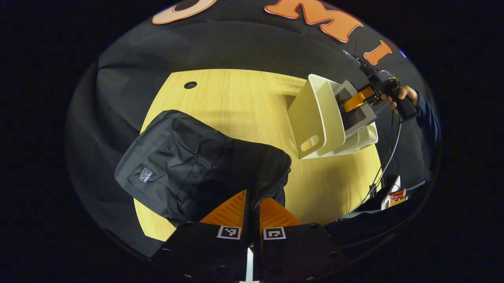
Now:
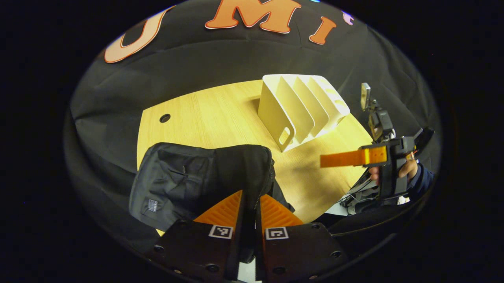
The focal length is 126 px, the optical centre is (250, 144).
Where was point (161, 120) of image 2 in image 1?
[186, 86]
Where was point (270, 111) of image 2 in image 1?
[304, 112]
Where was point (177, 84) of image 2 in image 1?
[215, 56]
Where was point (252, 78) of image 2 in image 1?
[294, 74]
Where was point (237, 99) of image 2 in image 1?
[271, 89]
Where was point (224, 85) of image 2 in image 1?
[263, 72]
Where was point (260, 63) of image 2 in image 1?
[306, 61]
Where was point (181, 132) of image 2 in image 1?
[202, 103]
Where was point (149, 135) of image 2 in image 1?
[168, 97]
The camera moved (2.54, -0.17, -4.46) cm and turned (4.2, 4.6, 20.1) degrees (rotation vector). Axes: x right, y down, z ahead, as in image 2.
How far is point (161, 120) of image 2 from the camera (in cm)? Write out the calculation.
Same point in image 1: (186, 86)
Lens distortion: too large to triangulate
Estimated depth ≈ 47.0 cm
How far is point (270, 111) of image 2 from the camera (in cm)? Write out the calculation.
Same point in image 1: (304, 112)
Lens distortion: too large to triangulate
Estimated depth ≈ 41.7 cm
